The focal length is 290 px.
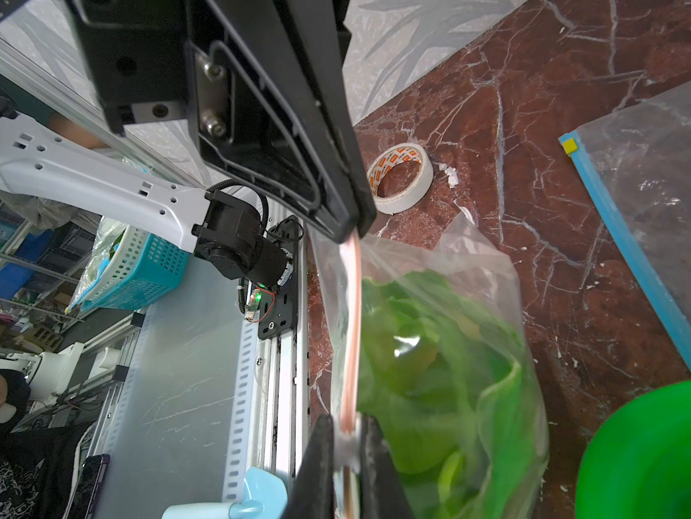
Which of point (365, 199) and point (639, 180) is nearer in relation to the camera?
point (365, 199)

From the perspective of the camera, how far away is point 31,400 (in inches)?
28.49

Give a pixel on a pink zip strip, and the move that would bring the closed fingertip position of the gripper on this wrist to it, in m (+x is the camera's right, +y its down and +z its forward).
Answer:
(352,315), offset (0.002, -0.034, 0.002)

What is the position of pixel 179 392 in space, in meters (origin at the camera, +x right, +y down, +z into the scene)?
(-0.286, 0.213, 0.497)

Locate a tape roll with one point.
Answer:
[400,179]

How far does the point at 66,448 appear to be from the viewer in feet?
2.375

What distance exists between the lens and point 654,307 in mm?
212

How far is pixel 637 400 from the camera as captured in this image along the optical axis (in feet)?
0.440

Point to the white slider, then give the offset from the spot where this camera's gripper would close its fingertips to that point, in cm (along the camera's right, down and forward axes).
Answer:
[344,445], offset (0.0, 0.0, -0.9)

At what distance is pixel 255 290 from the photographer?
0.469 meters

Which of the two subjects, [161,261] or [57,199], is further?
[161,261]

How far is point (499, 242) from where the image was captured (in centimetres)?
29.7

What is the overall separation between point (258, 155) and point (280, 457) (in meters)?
0.335

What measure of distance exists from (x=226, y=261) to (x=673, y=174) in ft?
1.453

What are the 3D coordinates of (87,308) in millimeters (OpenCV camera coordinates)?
(-569, 101, 637)

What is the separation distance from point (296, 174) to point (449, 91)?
0.417m

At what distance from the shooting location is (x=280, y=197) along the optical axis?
11.0 centimetres

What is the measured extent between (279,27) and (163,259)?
660 mm

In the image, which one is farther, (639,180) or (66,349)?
(66,349)

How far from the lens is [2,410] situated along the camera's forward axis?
2.194ft
